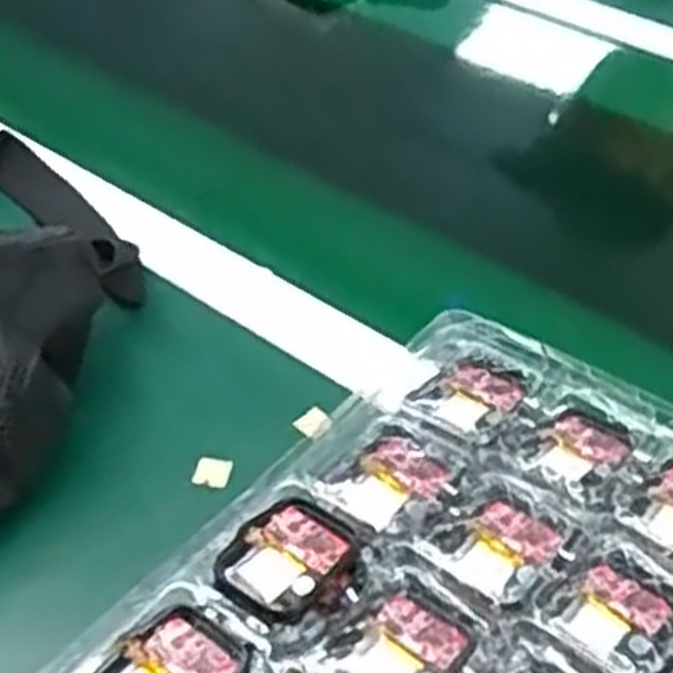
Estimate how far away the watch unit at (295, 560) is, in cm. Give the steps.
Endpoints: (324, 514), (249, 610)
Actual size ≈ 4.2 cm
Size in pixels = sqrt((324 - 249)^2 + (610 - 514)^2) = 122 px
Focal length ≈ 1050 px
Distance from the camera = focal length * actual size / size in pixels = 1050 * 4.2 / 122 = 36.1 cm
